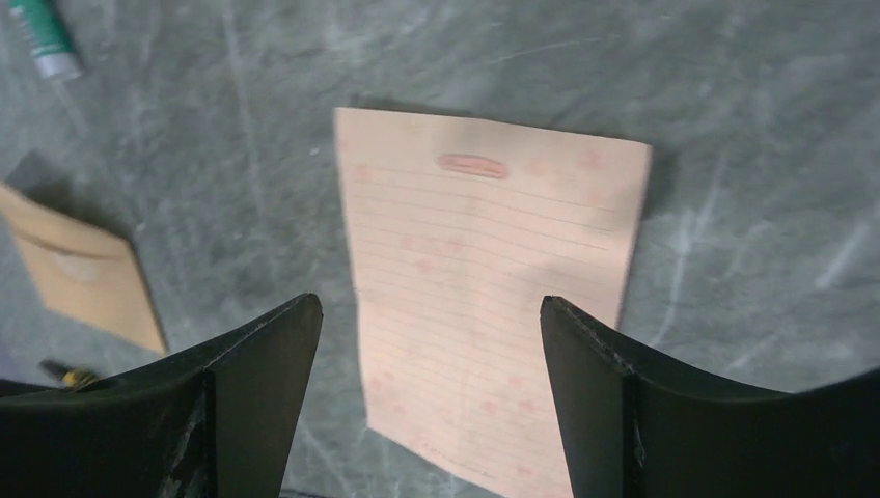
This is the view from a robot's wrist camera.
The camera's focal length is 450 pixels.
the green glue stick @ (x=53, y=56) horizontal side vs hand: left
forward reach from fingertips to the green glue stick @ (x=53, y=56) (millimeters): 200
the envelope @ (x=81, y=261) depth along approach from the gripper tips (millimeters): 173
